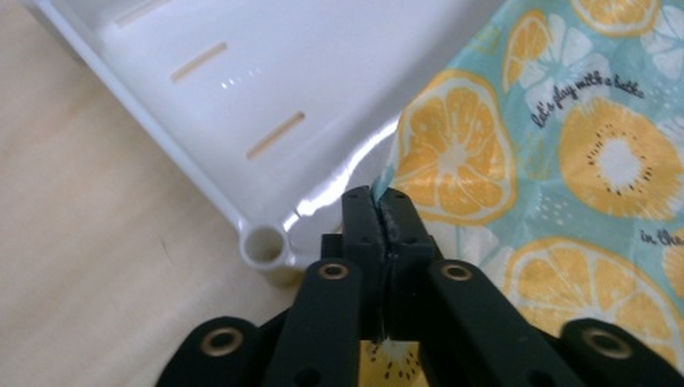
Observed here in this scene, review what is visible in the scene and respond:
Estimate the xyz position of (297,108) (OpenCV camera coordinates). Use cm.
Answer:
(-2.3, -4.3, 17.7)

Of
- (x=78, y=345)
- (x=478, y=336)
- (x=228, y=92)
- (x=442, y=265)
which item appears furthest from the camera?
(x=228, y=92)

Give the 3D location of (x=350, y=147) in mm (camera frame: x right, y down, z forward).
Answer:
(4, -22, 169)

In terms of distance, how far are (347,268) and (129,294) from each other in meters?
0.115

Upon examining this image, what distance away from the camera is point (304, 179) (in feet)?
0.531

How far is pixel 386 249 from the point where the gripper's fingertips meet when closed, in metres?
0.031

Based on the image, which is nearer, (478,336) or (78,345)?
(478,336)

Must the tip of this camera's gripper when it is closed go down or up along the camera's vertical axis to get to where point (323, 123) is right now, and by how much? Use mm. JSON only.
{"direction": "up", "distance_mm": 42}

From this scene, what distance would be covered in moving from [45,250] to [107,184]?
1.42 inches

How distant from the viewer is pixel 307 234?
152 mm

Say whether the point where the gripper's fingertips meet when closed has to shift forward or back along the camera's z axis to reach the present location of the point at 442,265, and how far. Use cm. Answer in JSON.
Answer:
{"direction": "back", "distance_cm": 3.9}

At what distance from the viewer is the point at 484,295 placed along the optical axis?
0.208 ft

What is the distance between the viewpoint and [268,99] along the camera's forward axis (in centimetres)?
18.0

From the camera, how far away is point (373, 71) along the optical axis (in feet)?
0.617

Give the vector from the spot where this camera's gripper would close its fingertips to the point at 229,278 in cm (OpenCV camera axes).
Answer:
(-5.6, 2.7, 3.1)

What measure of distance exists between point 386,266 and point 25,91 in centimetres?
21.2

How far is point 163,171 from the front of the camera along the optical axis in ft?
0.538

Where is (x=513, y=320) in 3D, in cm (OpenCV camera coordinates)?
(2.8, 2.0, 5.6)

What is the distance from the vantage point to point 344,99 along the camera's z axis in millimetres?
181

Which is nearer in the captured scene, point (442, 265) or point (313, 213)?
point (442, 265)

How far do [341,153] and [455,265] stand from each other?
0.103 metres

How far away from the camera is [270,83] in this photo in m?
0.184

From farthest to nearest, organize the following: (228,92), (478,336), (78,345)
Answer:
(228,92) → (78,345) → (478,336)

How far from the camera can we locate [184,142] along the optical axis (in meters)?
0.168

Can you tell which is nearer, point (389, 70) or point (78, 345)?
point (78, 345)

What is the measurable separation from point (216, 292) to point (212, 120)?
0.277ft

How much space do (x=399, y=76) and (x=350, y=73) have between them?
0.026 metres
